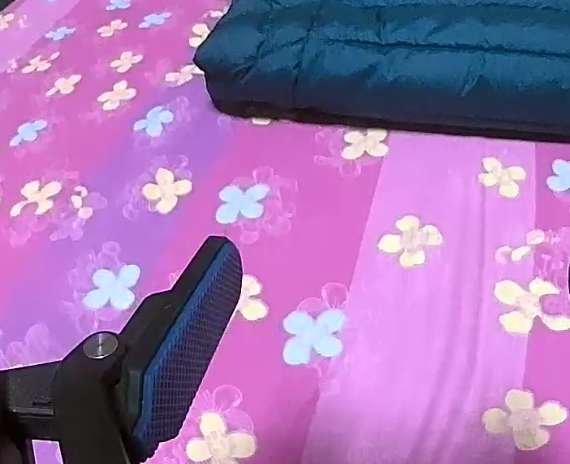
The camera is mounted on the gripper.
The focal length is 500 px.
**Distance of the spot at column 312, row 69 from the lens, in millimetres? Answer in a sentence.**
The depth of the spot at column 312, row 69 is 357 millimetres.

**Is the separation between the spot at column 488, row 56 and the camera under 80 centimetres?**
Yes.

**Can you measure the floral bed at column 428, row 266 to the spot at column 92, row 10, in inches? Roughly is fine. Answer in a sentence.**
The floral bed at column 428, row 266 and the spot at column 92, row 10 are 22 inches apart.

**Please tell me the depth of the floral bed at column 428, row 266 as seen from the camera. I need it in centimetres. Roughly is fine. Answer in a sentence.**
The range from the camera to the floral bed at column 428, row 266 is 30 centimetres.

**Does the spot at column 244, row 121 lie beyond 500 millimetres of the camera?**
No.

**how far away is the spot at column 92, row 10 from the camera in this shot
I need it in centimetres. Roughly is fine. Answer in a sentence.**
The camera sees the spot at column 92, row 10 at a depth of 60 centimetres.

